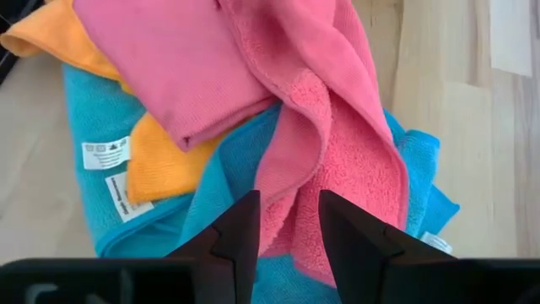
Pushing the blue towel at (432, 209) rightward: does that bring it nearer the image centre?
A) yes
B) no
B)

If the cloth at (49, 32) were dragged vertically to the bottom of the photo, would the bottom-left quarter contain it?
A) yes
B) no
A)

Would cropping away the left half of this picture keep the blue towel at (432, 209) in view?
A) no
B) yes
B)

